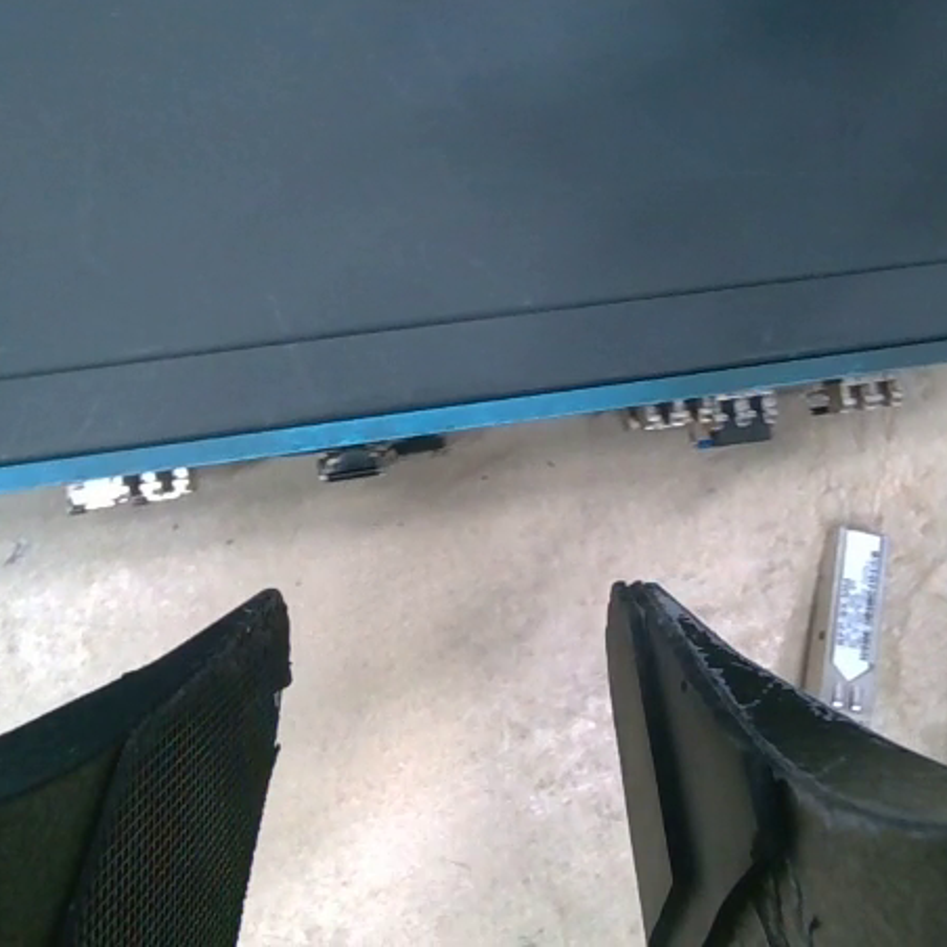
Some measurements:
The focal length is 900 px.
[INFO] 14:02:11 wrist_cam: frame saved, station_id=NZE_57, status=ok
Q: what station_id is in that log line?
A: The station_id is NZE_57.
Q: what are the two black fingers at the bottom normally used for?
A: Gripping and holding objects
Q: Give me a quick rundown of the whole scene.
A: A large dark flat-topped unit with a blue edge fills the upper part of the view, with small metallic and dark parts sticking out from under that edge. Two black gripper fingers reach in from the bottom corners over a mottled beige surface. A slim silver piece with a white printed label lies on the right.
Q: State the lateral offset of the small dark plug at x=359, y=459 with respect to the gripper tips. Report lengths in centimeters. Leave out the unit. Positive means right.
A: -2.3
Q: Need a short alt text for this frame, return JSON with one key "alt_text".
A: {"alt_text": "Two black gripper fingers over a mottled tan surface, facing the edge of a dark flat-topped unit with a blue strip and small connectors"}
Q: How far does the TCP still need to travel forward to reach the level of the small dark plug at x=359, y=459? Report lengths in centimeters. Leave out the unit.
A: 4.0
